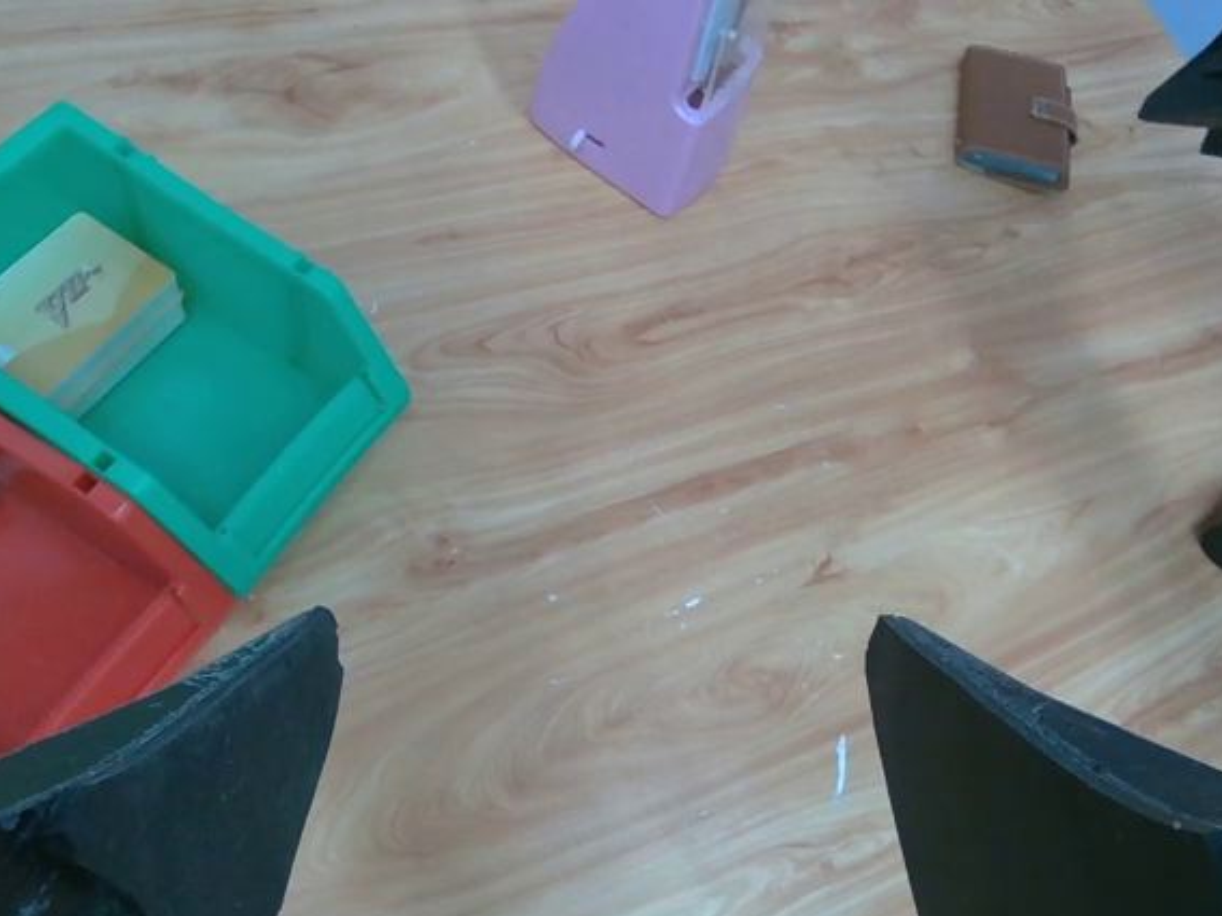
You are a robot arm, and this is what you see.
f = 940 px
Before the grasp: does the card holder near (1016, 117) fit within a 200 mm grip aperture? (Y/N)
Y.
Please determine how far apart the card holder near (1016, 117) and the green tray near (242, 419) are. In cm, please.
53.4 cm.
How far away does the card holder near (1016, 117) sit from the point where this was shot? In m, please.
0.624 m.
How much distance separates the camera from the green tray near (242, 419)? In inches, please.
17.1 in.
